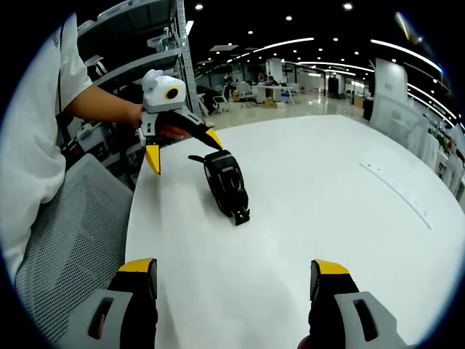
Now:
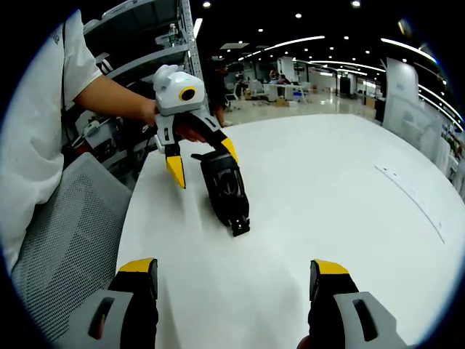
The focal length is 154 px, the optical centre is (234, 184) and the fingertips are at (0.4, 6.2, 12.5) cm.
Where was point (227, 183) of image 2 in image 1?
[231, 178]
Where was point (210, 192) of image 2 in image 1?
[212, 188]
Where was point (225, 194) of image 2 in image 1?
[229, 188]
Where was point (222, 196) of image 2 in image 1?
[226, 190]
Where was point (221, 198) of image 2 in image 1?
[226, 191]
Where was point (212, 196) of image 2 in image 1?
[215, 192]
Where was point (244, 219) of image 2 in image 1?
[244, 209]
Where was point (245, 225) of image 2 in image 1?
[245, 214]
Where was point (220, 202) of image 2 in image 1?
[224, 196]
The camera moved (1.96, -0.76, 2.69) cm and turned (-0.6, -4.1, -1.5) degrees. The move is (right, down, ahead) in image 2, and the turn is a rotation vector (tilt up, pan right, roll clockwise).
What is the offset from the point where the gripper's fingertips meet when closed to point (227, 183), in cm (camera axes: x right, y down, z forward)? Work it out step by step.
Same point in image 1: (231, 178)
Lens distortion: small
Corrected for the turn = (231, 178) rotated by (0.6, 4.1, 1.5) degrees = (242, 176)
Shift in x = 242 - 227 = 15 px
Pixels from centre = 242 - 234 = 8 px
Depth = (focal length * move right - pixels from centre * move ahead) / shift = (154 * 1.96 - 8 * 2.69) / 15 = (301.84 - 21.52) / 15 = 280.32 / 15 = 18.7 cm
Right of the camera = (x - centre x) * depth / focal length = (227 - 234) * 18.7 / 154 = -0.9 cm
Down from the camera = (y - centre y) * depth / focal length = (183 - 184) * 18.7 / 154 = -0.1 cm
From the fingertips = (right, down, depth) - fingertips = (-0.9, -0.1, 18.7) - (0.4, 6.2, 12.5) = (-1.3, -6.3, 6.2) cm
Between the fingers? no
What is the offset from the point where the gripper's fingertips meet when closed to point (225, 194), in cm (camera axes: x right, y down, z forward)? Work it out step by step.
Same point in image 1: (229, 188)
Lens distortion: small
Corrected for the turn = (229, 188) rotated by (0.6, 4.1, 1.5) degrees = (240, 186)
Shift in x = 240 - 225 = 15 px
Pixels from centre = 240 - 234 = 6 px
Depth = (focal length * move right - pixels from centre * move ahead) / shift = (154 * 1.96 - 6 * 2.69) / 15 = (301.84 - 16.14) / 15 = 285.7 / 15 = 19.0 cm
Right of the camera = (x - centre x) * depth / focal length = (225 - 234) * 19.0 / 154 = -1.1 cm
Down from the camera = (y - centre y) * depth / focal length = (194 - 184) * 19.0 / 154 = 1.2 cm
From the fingertips = (right, down, depth) - fingertips = (-1.1, 1.2, 19.0) - (0.4, 6.2, 12.5) = (-1.5, -5.0, 6.5) cm
Between the fingers? no
